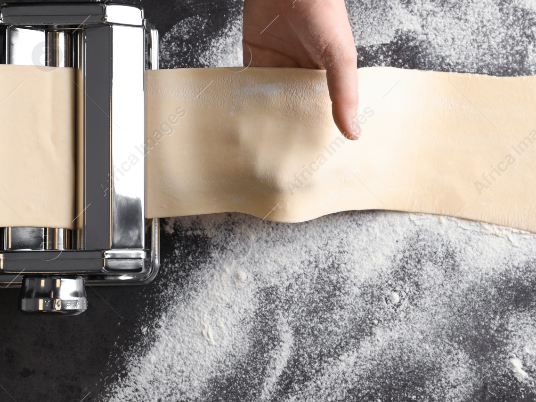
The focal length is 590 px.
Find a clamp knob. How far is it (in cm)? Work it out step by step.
Pixel: (53, 294)
Edge pixels: (21, 293), (86, 296)
Size in the image = √((86 − 21)² + (296 − 293)²) = 65 px
Actual size ≈ 5.1 cm
Depth = focal length × actual size / size in the image = 590 × 5.1 / 65 = 46.3 cm
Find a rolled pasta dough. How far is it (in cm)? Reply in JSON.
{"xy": [406, 149], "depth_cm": 57.5}
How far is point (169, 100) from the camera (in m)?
0.529
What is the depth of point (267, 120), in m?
0.533
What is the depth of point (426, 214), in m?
0.596
